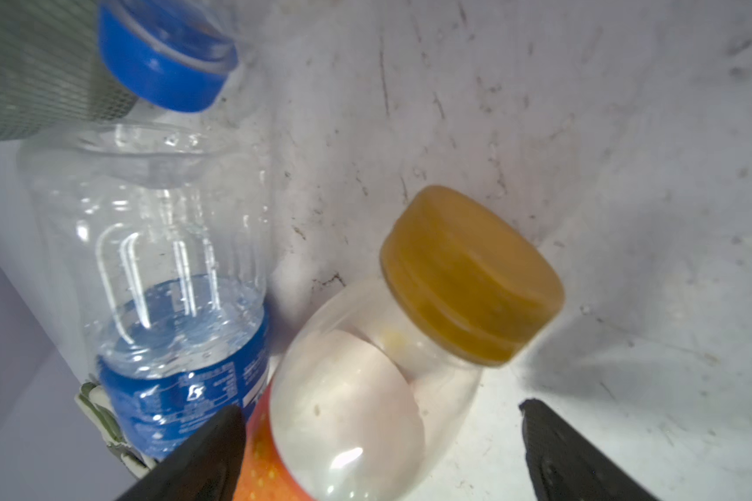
left or right the blue-labelled bottle at x=164, y=342 - left
axial distance tip to the blue-labelled bottle at x=164, y=342 - 2.0 centimeters
the blue-labelled bottle at x=164, y=342 vertical misalignment, end effector frame - 1.1 centimeters up
